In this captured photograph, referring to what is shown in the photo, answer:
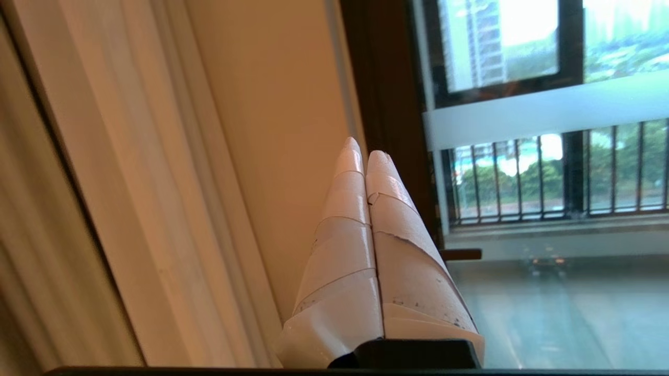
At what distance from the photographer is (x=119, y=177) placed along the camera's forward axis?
507 mm

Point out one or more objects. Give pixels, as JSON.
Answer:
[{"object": "folds", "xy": [131, 183]}]

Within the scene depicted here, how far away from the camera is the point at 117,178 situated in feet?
1.66
